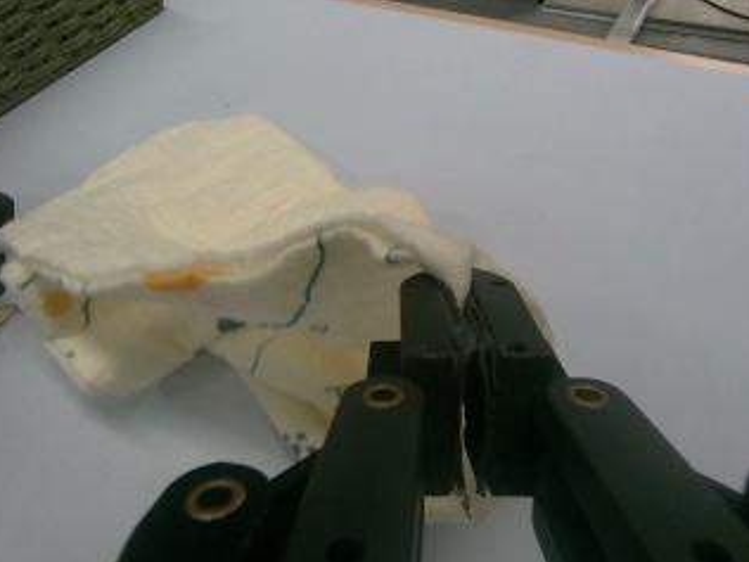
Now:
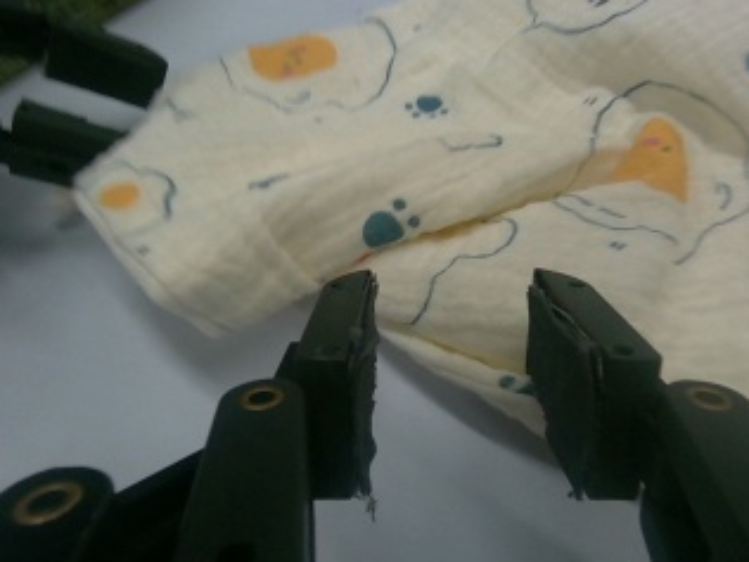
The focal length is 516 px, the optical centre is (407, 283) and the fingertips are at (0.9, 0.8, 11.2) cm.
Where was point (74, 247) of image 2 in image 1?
out of view
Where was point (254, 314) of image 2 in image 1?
[152, 380]
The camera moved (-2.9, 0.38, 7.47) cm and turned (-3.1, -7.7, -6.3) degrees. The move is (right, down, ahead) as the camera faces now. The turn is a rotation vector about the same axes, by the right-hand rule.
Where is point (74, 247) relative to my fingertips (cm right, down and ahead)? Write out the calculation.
Same point in image 1: out of view, so can't triangulate
Depth: about 17.9 cm
Right of the camera: about -11.7 cm
Down from the camera: about -1.3 cm
From the fingertips = (right, down, depth) - fingertips = (-11.7, -1.3, 17.9) - (0.9, 0.8, 11.2) = (-12.6, -2.1, 6.7) cm
Between the fingers? no
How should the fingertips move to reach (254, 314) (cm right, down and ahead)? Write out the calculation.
Same point in image 1: (152, 380)
Lens distortion: too large to triangulate
Depth: about 13.5 cm
Right of the camera = (x - centre x) * depth / focal length = (254 - 407) * 13.5 / 516 = -4.0 cm
Down from the camera = (y - centre y) * depth / focal length = (314 - 283) * 13.5 / 516 = 0.8 cm
From the fingertips = (right, down, depth) - fingertips = (-4.0, 0.8, 13.5) - (0.9, 0.8, 11.2) = (-4.9, 0.0, 2.3) cm
Between the fingers? no
